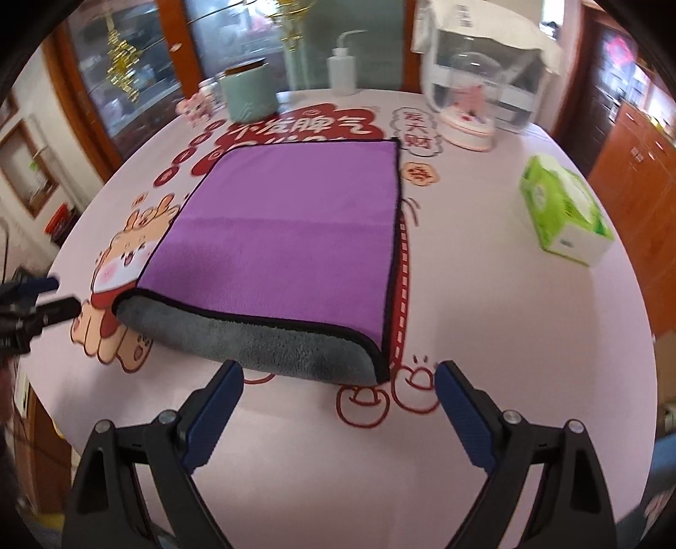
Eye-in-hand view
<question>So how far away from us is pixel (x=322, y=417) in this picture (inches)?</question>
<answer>The depth is 7.0 inches.</answer>
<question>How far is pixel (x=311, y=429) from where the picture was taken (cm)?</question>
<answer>About 17.3 centimeters.</answer>
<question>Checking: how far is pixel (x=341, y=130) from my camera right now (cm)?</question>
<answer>It's 38.9 centimeters away.</answer>
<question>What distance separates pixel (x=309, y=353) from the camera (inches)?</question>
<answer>7.1 inches.</answer>
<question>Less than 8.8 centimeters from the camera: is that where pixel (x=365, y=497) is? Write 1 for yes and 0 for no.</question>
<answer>0</answer>
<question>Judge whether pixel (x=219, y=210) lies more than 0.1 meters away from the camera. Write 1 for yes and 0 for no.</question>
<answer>1</answer>
